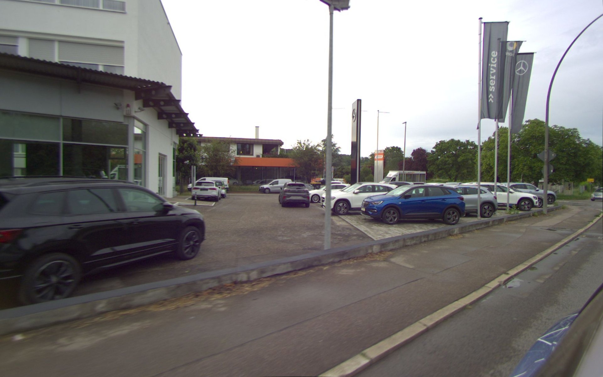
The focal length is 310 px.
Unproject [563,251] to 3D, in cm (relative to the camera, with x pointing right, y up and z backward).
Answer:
(628, -151, -737)

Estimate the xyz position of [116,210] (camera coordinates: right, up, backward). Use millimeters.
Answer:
(-2838, -387, -4896)

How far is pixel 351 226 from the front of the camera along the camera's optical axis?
485 inches

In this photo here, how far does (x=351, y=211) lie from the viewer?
16.9 meters

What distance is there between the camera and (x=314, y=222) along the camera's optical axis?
12.8 m

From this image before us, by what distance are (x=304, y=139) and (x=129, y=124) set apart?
104 ft

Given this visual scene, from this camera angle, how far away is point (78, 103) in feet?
40.5

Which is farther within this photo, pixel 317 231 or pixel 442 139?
pixel 442 139

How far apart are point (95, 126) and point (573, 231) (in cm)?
1957

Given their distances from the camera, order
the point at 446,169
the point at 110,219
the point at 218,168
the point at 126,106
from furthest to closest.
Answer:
the point at 446,169 → the point at 218,168 → the point at 126,106 → the point at 110,219

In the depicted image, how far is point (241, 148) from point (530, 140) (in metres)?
39.8

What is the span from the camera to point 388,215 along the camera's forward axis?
41.9 ft

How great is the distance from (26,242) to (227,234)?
223 inches

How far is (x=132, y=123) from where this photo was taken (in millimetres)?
13693

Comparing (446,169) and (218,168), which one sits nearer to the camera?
(218,168)

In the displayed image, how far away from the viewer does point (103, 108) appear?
12.8m

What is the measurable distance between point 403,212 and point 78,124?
14882 mm

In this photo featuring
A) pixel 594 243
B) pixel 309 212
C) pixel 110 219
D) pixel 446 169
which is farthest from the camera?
pixel 446 169

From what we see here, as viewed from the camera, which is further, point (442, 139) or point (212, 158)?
point (442, 139)

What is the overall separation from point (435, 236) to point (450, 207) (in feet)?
21.1

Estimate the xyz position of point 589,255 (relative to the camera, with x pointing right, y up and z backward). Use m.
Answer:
(6.43, -1.50, -6.87)

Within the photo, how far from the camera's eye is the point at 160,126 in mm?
18481

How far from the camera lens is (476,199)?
1552cm
